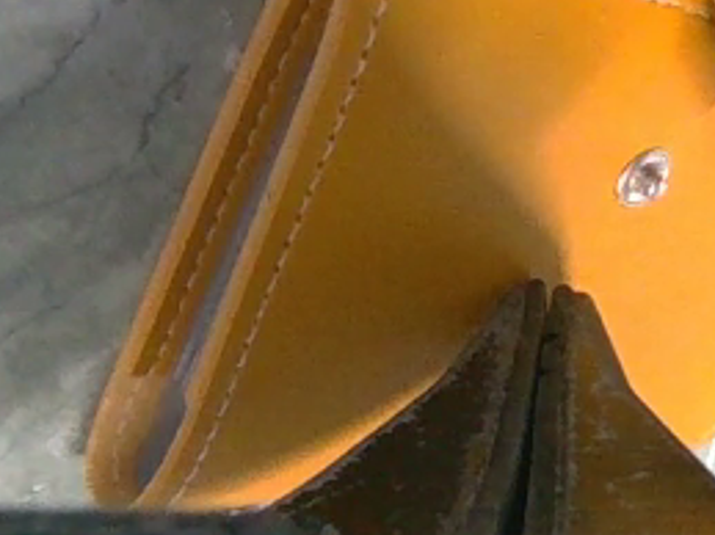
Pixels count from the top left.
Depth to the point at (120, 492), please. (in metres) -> 0.143 metres
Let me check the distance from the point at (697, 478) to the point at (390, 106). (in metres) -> 0.051 metres
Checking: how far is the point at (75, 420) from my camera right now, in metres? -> 0.145 metres
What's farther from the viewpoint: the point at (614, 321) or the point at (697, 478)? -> The point at (614, 321)
